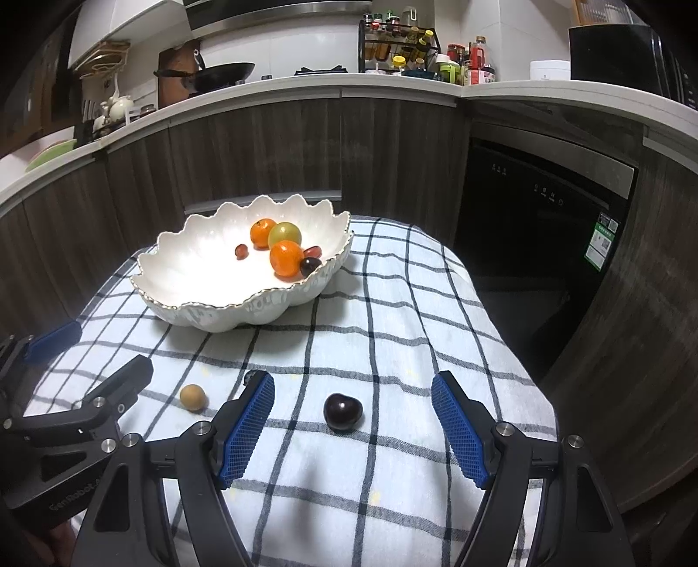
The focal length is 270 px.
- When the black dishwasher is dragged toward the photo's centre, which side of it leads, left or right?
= left
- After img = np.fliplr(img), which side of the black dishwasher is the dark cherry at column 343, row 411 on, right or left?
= right
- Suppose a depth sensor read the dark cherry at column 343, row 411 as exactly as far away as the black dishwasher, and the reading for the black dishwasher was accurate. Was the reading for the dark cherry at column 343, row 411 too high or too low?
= too high
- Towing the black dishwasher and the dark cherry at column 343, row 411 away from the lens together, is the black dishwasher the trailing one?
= no
